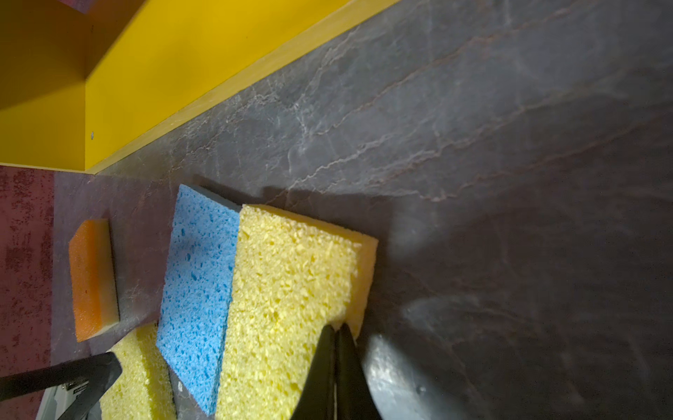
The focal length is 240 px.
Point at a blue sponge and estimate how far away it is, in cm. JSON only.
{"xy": [199, 270], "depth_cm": 15.4}
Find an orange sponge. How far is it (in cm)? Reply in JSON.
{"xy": [92, 273], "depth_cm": 25.6}
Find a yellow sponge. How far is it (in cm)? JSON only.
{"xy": [305, 261], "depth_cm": 10.0}
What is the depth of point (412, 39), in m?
0.10
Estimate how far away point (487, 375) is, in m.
0.08
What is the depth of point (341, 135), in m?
0.12
